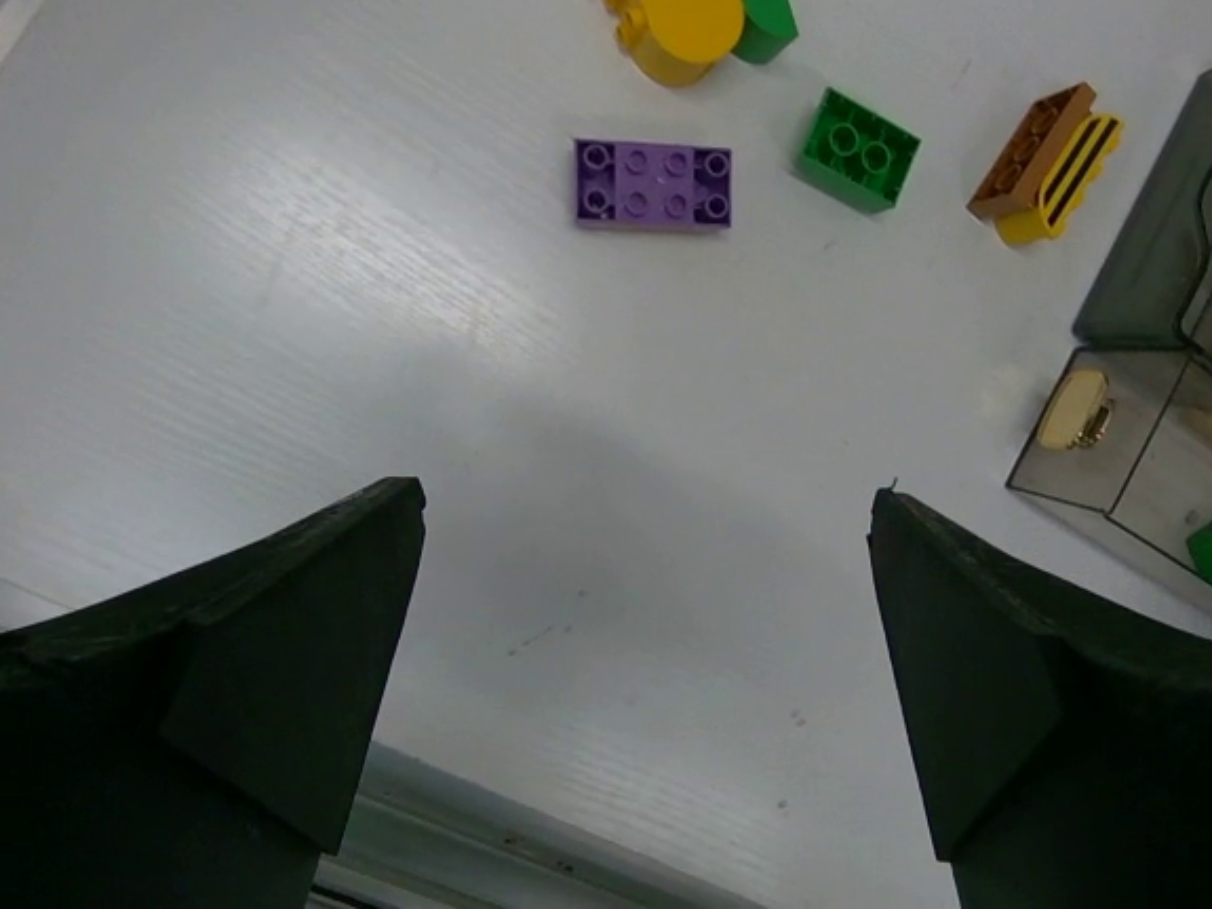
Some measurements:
- Which side of the frame should the arm head for if it wants to avoid the glossy green brick at (854, 159): right or left?
- left
- Would the left arm have the shorter reach to the glossy green brick at (854, 159), if arms stood at the photo's left and right edges?
- no
